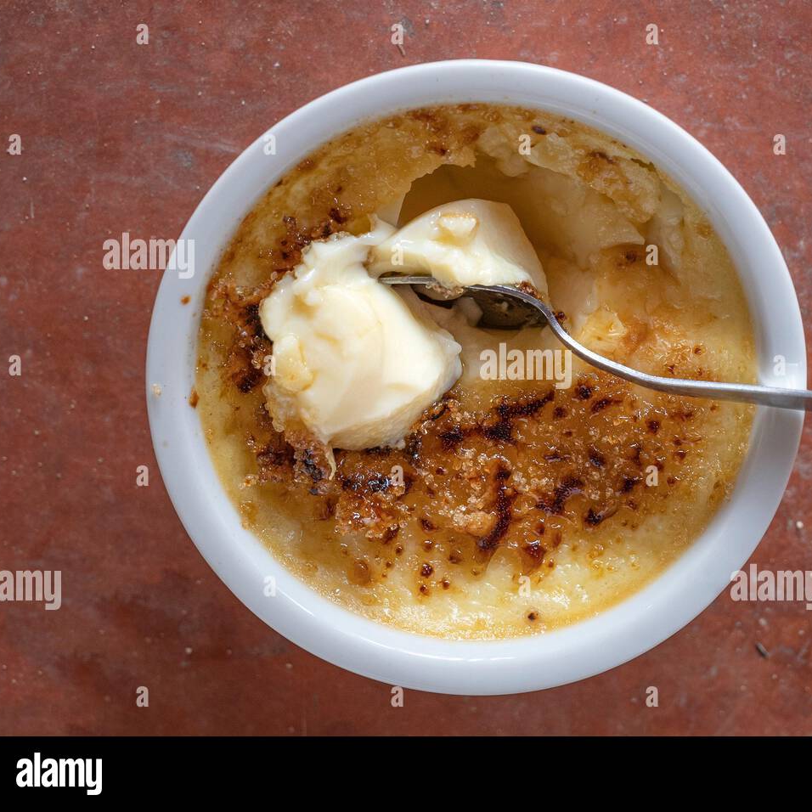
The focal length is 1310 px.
> Would a 3.4 in slot accommodate the scoop of custard widthwise? Yes or no?
yes
> Checking: how far is the white ramekin from my camera right now? A rough figure will do.
9 in
> Hey, how wide's the white ramekin? A rough figure will do.
5 in
